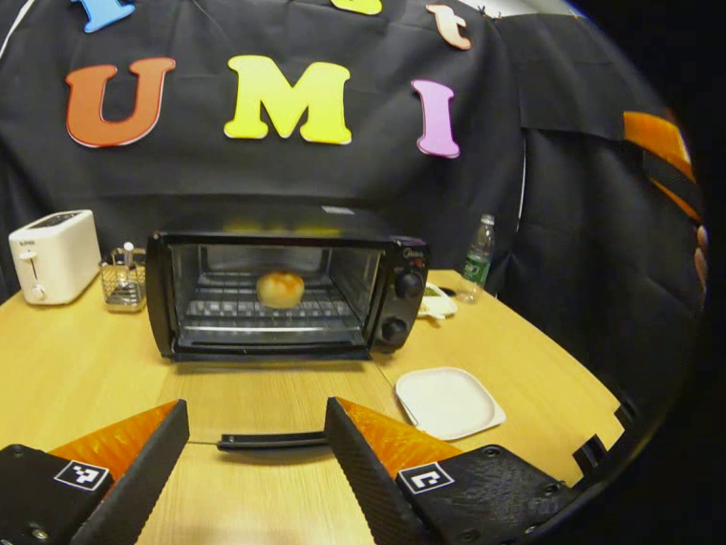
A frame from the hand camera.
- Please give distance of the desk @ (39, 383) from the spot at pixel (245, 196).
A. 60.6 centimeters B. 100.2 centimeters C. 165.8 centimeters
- A
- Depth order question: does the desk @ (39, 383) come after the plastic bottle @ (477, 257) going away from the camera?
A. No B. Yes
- A
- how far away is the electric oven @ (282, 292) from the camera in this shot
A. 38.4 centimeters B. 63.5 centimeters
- A
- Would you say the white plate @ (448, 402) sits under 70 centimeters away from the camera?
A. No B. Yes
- B
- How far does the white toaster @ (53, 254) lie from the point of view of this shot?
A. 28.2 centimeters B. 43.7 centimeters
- A
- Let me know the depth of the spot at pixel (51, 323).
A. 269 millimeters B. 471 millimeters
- A
